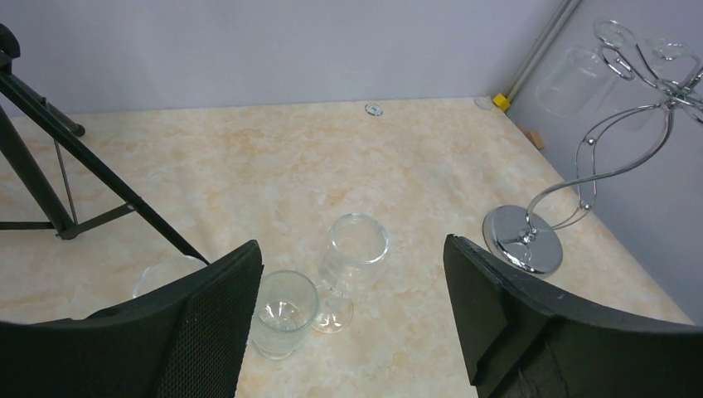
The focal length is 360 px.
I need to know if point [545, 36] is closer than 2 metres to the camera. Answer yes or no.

yes

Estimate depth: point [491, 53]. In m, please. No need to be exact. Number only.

0.84

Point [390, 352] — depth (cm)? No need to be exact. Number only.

47

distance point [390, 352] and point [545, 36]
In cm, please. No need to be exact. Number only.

81

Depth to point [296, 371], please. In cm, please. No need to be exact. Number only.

42

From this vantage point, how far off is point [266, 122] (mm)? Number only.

684

